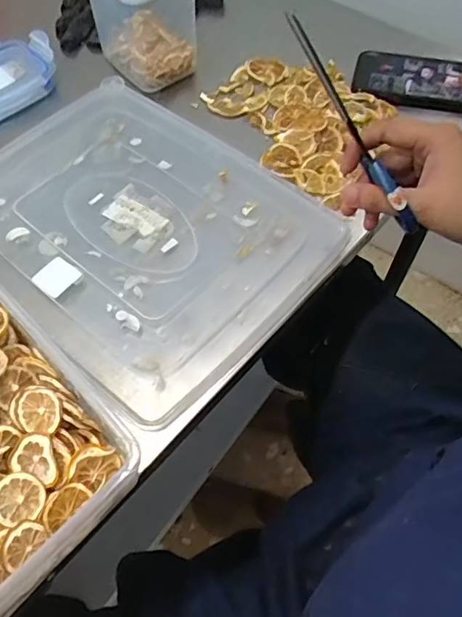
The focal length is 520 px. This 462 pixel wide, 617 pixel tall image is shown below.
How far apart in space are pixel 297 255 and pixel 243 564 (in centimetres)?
34.4

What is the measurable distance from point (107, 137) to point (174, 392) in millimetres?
311

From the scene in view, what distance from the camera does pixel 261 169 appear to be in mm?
556

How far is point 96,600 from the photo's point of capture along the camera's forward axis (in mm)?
825

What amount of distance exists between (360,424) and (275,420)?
58.4 cm

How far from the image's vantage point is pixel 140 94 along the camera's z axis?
24.29 inches

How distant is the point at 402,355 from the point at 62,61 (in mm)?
547

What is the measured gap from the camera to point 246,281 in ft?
1.576

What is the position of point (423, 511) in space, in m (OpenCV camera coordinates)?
(0.109, 0.116, 0.295)

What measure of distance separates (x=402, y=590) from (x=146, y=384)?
0.239 meters

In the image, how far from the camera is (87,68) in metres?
0.653

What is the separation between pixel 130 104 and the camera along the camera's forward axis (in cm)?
60.5

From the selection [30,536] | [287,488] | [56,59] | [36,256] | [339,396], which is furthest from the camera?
[287,488]

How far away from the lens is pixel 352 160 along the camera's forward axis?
0.397 meters

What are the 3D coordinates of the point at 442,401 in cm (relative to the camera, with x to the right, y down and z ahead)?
(21.6, 9.5, 53.7)

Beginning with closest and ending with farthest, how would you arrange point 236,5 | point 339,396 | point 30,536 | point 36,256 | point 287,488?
1. point 30,536
2. point 36,256
3. point 339,396
4. point 236,5
5. point 287,488

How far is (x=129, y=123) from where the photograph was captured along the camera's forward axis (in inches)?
23.01

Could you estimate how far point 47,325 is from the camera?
17.88 inches

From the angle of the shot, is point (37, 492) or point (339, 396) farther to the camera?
point (339, 396)

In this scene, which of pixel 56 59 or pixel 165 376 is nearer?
pixel 165 376

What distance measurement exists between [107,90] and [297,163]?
0.249 m

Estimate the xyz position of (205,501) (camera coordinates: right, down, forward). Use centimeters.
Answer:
(-5.3, 39.4, 103.7)

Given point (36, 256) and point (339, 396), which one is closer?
point (36, 256)
